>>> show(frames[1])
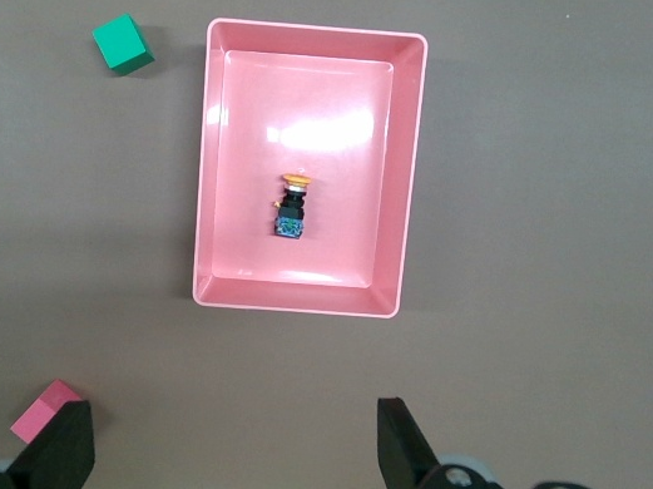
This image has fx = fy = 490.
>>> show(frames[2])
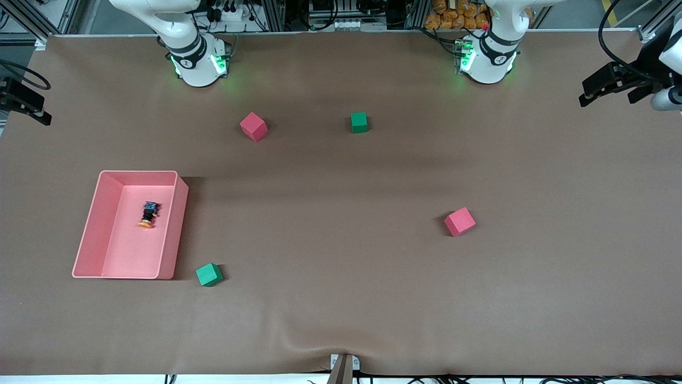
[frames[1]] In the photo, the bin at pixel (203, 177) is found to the left of the gripper.
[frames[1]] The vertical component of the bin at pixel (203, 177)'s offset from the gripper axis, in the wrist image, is 7.4 cm up.
